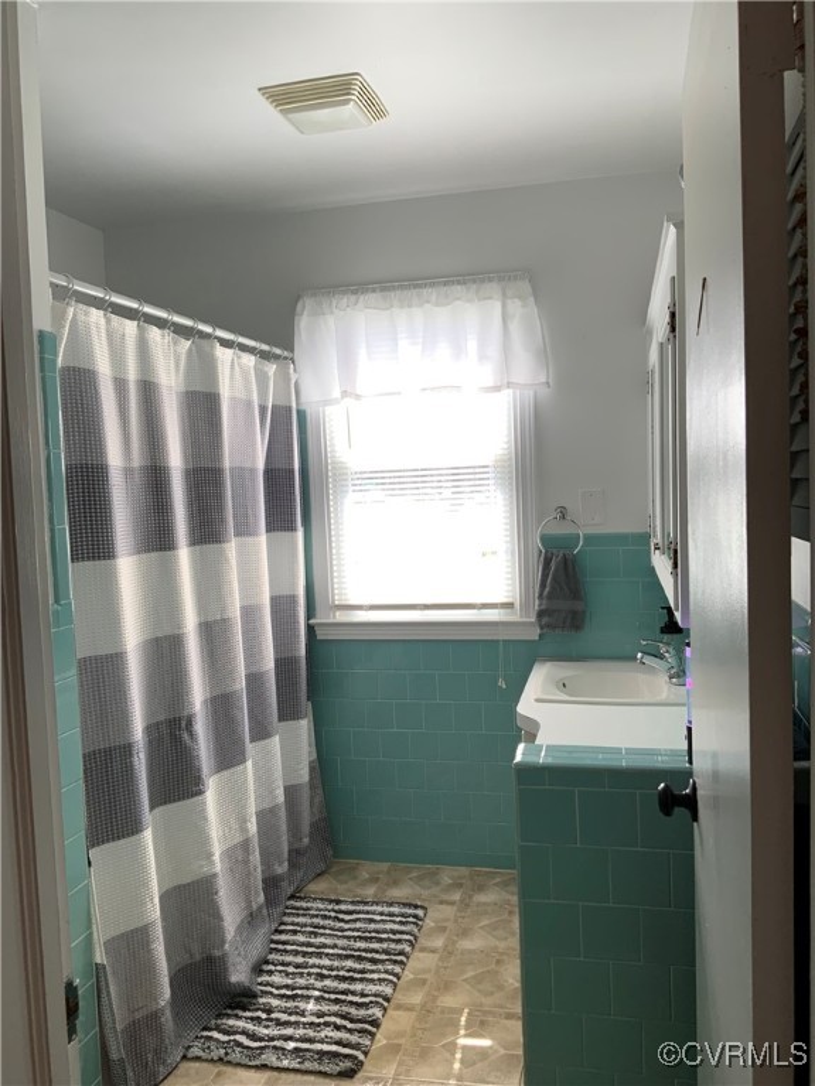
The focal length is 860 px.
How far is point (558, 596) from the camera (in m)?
3.281
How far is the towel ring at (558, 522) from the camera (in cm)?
335.0
